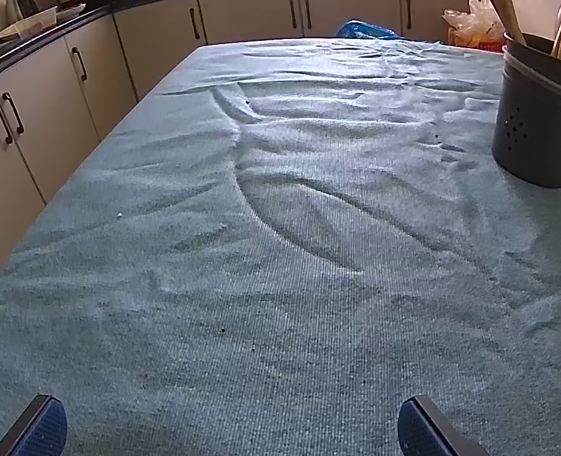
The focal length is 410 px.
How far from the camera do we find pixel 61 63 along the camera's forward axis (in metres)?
1.092

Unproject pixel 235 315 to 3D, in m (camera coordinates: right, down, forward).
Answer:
(-0.021, 0.042, 0.189)

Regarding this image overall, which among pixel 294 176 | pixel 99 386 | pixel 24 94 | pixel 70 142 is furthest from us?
pixel 70 142

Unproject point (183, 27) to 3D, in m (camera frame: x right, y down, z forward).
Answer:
(-0.349, -0.793, 1.414)

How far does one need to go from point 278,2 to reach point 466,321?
4.772 ft

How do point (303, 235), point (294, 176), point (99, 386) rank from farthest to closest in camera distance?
1. point (294, 176)
2. point (303, 235)
3. point (99, 386)

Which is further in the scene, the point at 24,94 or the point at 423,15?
the point at 423,15

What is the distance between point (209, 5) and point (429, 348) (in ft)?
4.993

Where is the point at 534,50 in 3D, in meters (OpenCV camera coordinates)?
(0.174, -0.125, 0.216)

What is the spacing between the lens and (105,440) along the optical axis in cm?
13.7

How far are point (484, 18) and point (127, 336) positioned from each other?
134.2cm

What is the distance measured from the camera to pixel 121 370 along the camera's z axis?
0.542ft

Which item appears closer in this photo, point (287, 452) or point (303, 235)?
point (287, 452)

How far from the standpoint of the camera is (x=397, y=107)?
370 mm

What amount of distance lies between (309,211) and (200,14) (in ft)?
4.673

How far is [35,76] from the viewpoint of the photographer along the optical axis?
0.973 m

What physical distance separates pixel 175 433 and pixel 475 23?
1.361m

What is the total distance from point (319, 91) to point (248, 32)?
1.182 metres

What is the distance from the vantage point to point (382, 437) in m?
0.137

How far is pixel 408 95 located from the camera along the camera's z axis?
0.396m

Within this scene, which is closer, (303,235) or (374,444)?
(374,444)

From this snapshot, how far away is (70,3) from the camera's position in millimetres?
1309

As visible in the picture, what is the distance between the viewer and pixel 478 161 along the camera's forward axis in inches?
11.52
